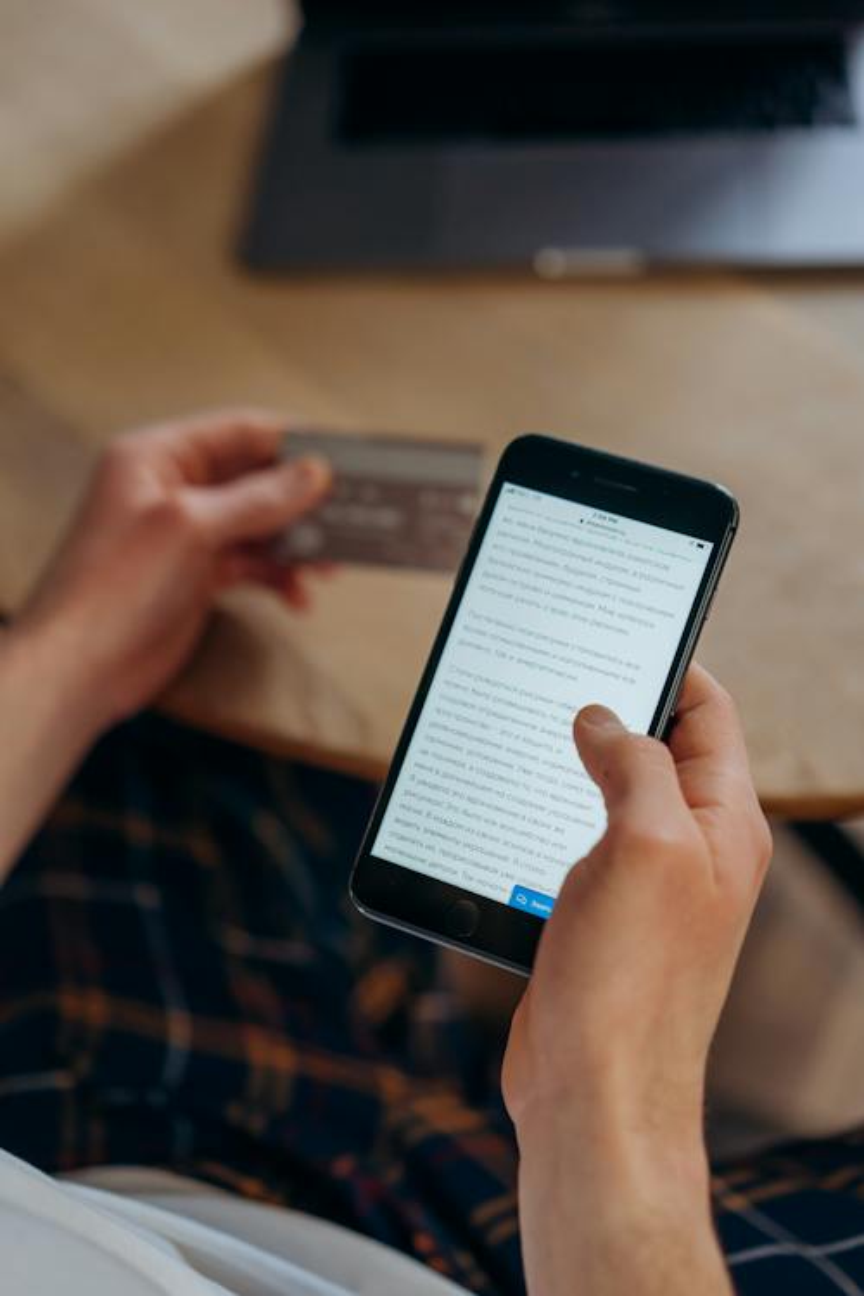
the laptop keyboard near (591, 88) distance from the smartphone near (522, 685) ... 0.385 m
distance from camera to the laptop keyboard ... 0.856 m
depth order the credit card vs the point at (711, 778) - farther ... The credit card
